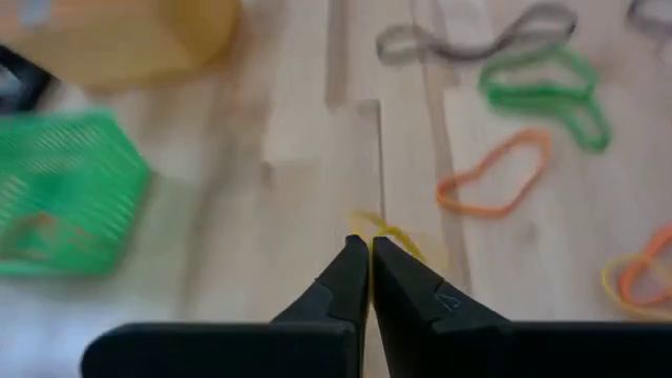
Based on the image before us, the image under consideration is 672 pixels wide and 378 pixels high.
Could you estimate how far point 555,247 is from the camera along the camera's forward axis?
0.174 metres

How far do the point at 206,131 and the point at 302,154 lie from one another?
93 mm

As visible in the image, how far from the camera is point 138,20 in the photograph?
0.257 m

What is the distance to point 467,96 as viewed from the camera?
0.232m

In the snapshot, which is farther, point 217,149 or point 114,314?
point 217,149

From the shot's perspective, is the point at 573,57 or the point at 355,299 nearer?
the point at 355,299

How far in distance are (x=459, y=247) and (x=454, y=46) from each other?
0.159 metres

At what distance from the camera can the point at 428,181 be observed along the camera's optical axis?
20.9 centimetres

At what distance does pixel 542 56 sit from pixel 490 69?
3.5 centimetres

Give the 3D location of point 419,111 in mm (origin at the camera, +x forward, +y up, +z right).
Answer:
(235, 56, 56)

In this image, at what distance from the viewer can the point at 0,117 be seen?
332 millimetres

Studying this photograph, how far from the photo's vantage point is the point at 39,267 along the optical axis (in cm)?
18.8

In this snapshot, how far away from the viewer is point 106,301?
0.222 metres

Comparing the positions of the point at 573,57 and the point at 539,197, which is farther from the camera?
the point at 573,57

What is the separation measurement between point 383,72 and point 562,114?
0.408 feet

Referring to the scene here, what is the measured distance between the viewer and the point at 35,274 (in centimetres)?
24.5

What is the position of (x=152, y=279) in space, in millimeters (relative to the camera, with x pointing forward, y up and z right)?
(222, -58, -122)
